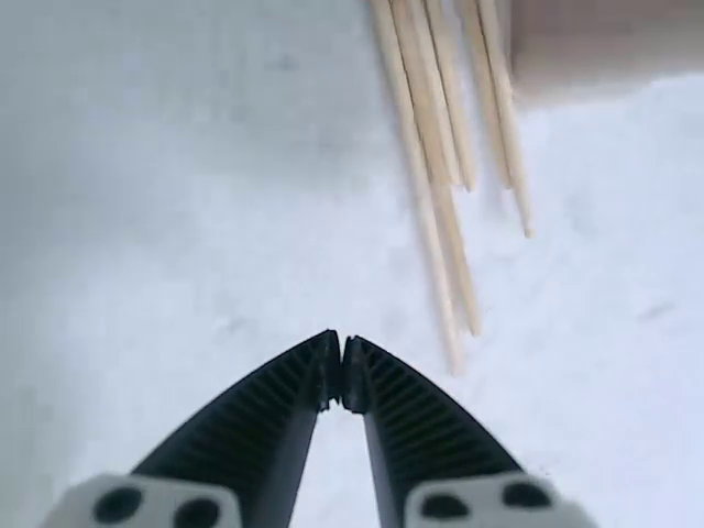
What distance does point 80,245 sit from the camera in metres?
0.161

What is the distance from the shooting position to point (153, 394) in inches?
7.02

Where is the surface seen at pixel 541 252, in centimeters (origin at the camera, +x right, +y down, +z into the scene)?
(7.3, -0.5, 20.2)

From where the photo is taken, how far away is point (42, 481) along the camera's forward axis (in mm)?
175

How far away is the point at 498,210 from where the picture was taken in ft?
0.635

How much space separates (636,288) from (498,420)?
83 mm

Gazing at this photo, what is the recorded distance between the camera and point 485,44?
17.7 centimetres

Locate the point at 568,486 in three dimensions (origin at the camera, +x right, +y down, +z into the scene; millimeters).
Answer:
(97, 105, 235)

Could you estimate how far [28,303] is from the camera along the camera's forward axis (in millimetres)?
162

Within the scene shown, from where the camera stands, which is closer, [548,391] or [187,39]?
[187,39]

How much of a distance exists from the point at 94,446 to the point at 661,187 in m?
0.244

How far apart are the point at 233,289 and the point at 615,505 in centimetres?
21.5

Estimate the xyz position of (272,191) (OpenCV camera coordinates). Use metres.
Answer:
(-0.031, -0.025, 0.172)

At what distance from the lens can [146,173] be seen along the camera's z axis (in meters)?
0.161

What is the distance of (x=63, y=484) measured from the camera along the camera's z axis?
0.177 meters

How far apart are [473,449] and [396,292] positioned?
0.341 feet

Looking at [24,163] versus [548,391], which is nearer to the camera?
[24,163]

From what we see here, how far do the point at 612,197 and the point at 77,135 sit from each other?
0.648ft

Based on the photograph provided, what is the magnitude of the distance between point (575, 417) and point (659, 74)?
0.149 m

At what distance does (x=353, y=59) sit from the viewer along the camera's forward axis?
168 mm

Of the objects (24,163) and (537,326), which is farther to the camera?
(537,326)
